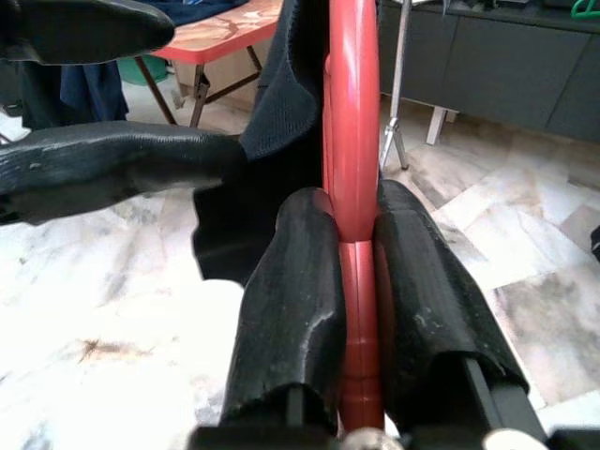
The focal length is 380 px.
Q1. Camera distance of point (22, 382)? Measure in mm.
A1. 901

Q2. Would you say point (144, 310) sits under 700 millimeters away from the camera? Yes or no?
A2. no

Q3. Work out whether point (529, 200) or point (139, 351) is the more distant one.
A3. point (529, 200)

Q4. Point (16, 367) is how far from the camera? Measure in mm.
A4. 930

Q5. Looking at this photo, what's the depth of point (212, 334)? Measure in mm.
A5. 968

